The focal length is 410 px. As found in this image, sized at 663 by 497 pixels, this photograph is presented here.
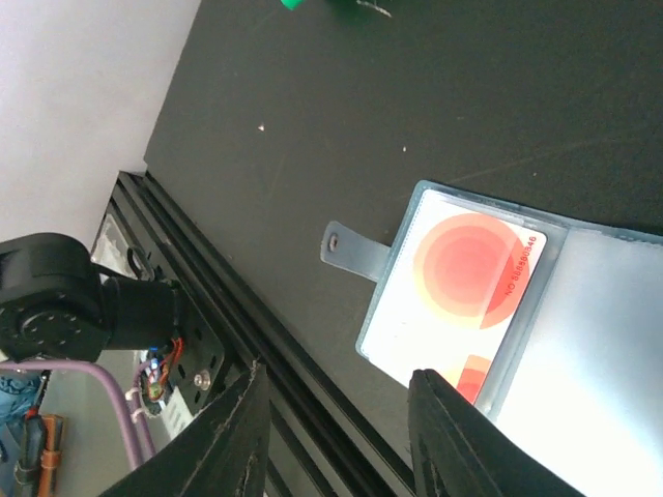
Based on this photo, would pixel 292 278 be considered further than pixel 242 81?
No

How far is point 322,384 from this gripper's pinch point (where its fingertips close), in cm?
16.8

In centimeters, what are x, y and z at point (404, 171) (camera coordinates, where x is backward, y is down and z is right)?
(-23.6, -4.6, 4.5)

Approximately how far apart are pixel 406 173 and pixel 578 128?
0.088 m

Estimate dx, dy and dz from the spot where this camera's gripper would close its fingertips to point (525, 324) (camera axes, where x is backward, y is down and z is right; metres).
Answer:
(-0.071, -0.002, 0.079)

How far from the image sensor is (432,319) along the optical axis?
0.639 feet

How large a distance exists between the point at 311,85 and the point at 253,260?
0.144 metres

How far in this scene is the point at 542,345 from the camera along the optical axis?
16.0 centimetres

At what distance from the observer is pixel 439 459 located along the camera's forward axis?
7.1 centimetres

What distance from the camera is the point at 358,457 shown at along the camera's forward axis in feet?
0.743

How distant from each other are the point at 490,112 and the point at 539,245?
78mm

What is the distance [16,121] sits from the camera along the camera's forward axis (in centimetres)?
49.4

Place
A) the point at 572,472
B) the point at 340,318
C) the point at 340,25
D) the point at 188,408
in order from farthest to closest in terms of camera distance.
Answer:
the point at 188,408 → the point at 340,25 → the point at 340,318 → the point at 572,472

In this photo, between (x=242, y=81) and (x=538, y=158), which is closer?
(x=538, y=158)

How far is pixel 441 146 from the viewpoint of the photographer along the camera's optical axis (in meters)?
0.221

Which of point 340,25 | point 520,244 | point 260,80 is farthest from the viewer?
point 260,80

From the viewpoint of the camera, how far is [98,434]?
1.575 feet

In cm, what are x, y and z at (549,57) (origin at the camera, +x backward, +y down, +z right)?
(-18.9, -9.0, 10.4)

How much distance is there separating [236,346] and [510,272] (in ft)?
0.717

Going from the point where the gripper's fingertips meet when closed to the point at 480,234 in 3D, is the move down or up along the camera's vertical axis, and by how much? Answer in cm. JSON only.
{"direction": "up", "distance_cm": 4.0}

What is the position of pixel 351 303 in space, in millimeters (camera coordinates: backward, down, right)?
(-247, 33, 15)

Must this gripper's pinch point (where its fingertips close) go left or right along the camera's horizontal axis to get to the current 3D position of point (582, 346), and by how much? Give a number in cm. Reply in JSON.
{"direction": "right", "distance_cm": 9.2}

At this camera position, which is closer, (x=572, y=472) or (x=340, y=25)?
(x=572, y=472)

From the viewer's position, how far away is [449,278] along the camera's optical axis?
192 millimetres

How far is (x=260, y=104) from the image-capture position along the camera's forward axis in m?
0.359

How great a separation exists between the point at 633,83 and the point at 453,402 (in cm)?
16.6
